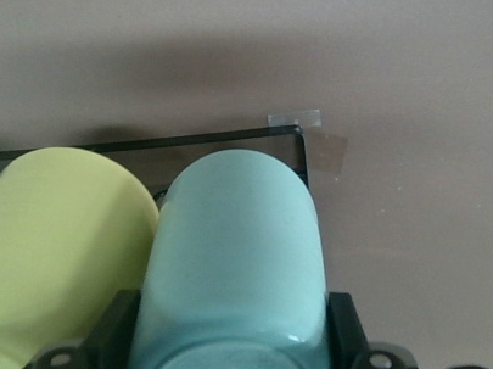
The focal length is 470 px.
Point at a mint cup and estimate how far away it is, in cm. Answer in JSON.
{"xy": [231, 274], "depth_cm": 12.6}
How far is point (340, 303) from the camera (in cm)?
14.3
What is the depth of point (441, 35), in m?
0.26
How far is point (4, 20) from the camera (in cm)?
25.4
